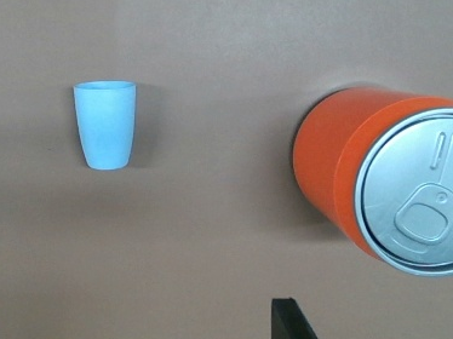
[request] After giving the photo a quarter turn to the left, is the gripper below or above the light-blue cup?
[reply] Above
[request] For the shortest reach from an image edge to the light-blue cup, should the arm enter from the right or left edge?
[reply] Left
